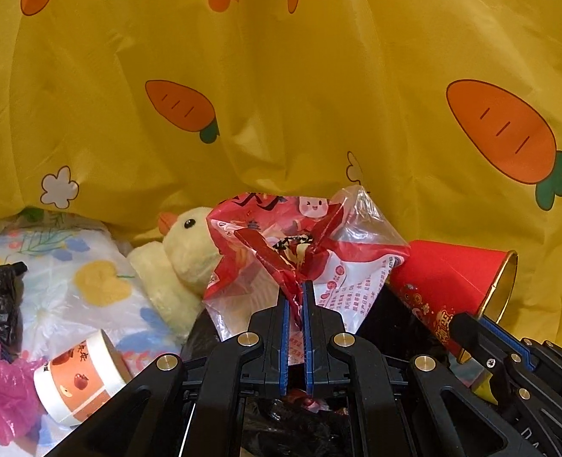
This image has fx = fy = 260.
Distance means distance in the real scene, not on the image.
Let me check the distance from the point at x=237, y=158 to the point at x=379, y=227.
about 28.5 centimetres

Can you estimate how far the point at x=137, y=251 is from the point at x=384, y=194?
about 37.2 centimetres

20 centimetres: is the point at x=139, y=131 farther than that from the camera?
yep

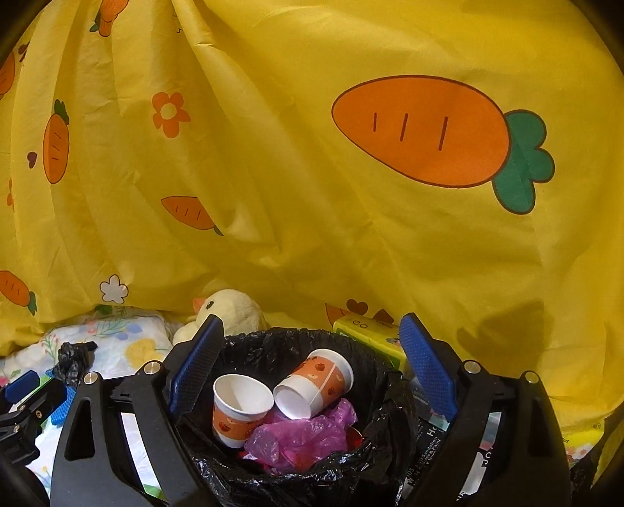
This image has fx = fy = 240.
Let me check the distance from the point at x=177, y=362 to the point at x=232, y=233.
about 35.7 centimetres

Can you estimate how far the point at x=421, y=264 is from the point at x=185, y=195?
about 42.9 centimetres

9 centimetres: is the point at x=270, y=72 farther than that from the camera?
yep

